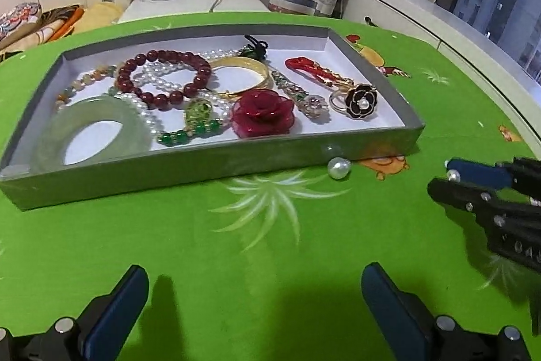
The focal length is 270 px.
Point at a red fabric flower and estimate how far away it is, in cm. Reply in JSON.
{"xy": [260, 112], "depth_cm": 17.1}
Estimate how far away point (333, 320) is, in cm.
12.1
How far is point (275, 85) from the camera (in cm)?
22.2
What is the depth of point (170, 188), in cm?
15.4
